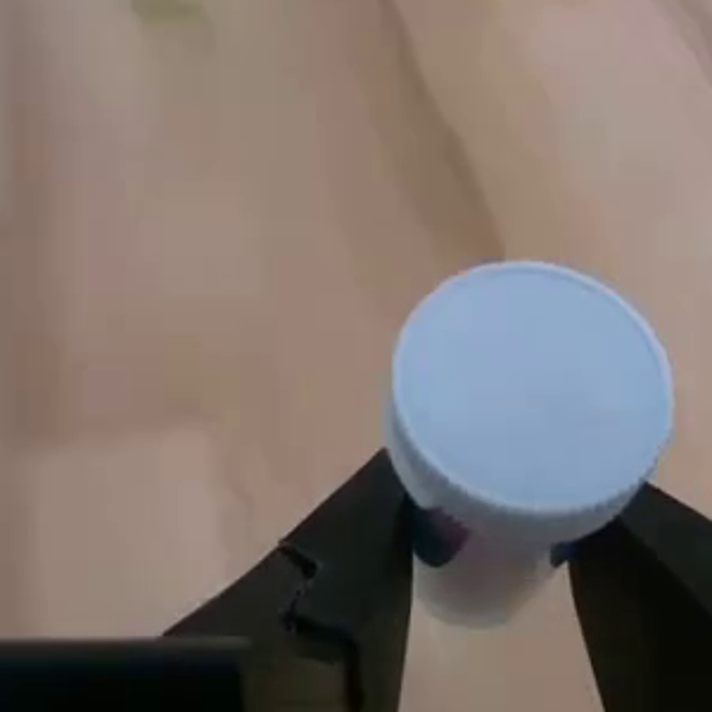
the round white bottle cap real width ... 2.7 cm
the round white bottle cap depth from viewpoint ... 7.5 cm
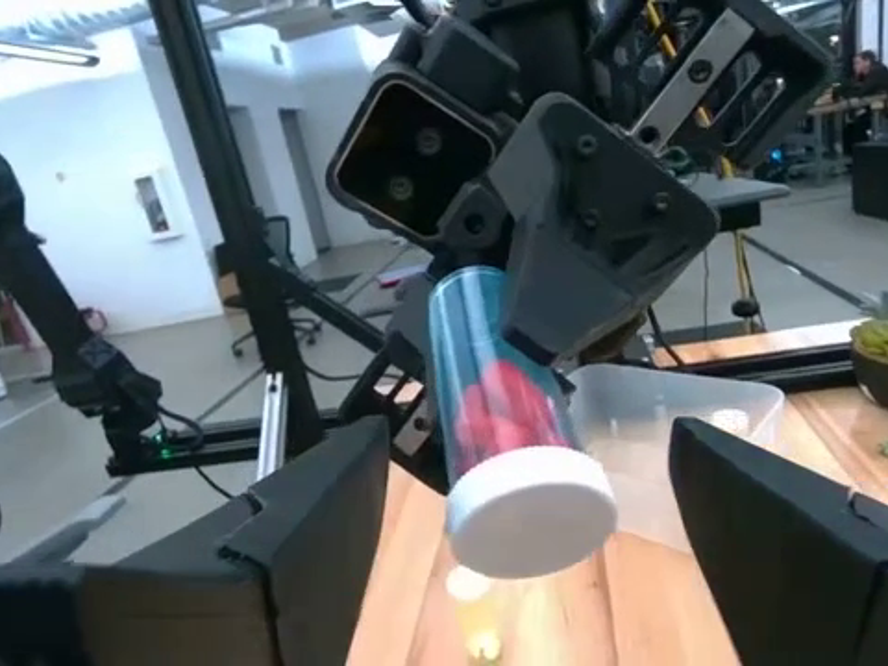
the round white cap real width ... 2.8 cm
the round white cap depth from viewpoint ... 9.8 cm
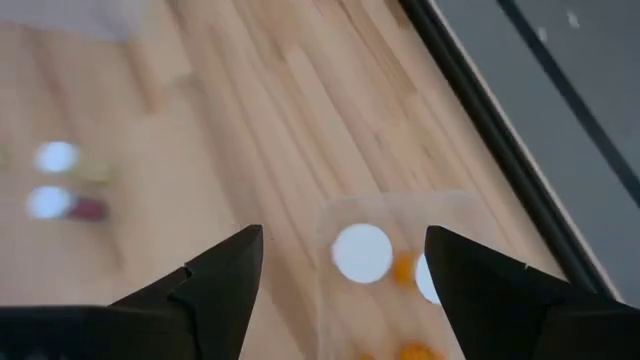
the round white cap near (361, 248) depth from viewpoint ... 26.1 cm
